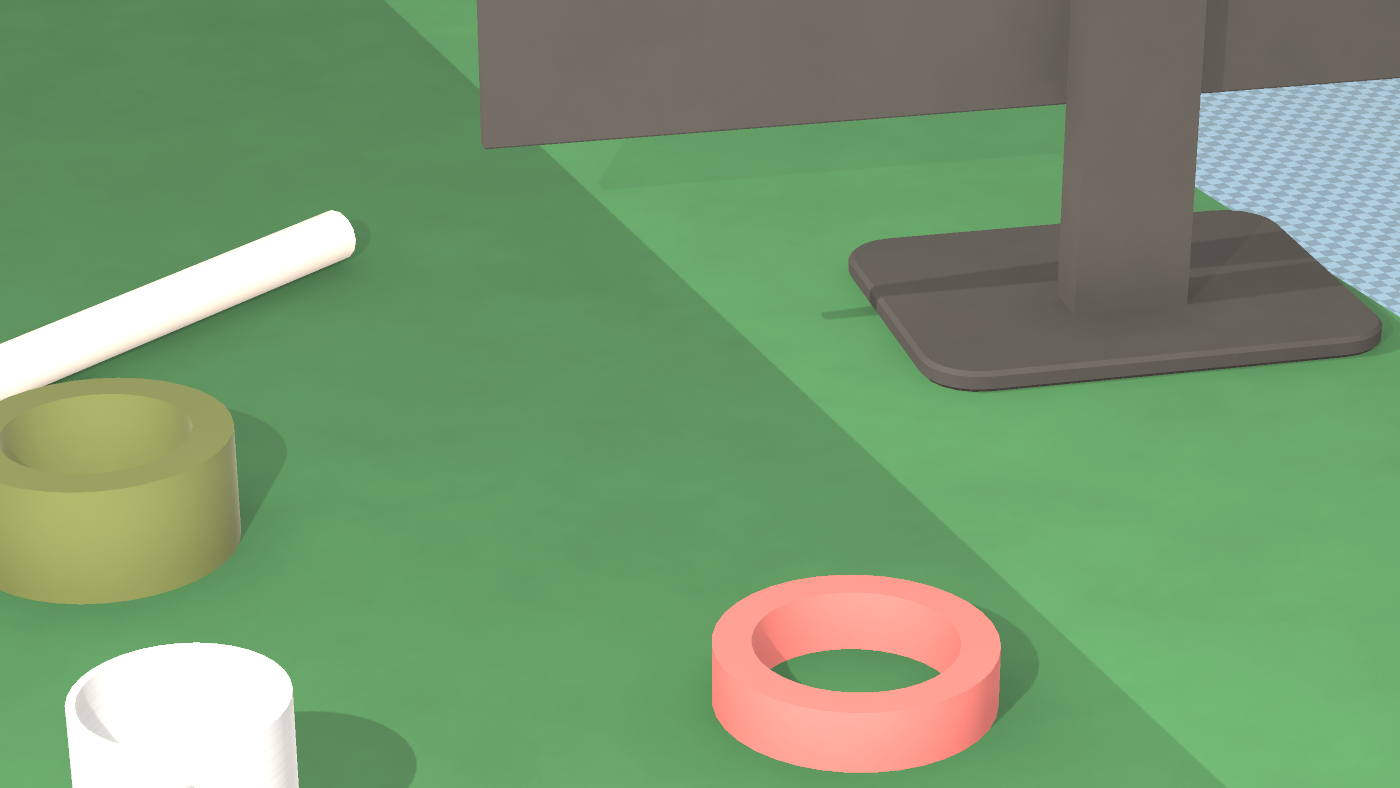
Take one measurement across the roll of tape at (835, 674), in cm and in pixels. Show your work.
Real span ≈ 10.2 cm
Edges: (712, 674), (999, 674)
Span in the image = 999 − 712 = 287 px
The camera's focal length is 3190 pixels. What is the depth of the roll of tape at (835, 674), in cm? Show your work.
Distance = focal length × real span ÷ span in the image = 3190 × 10.2 ÷ 287 = 113.4 cm
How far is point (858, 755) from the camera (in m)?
1.115
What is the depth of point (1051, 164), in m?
1.686
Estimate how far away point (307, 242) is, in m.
1.528
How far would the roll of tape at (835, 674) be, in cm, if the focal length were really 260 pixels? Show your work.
Distance = focal length × real span ÷ span in the image = 260 × 10.2 ÷ 287 = 9.2 cm
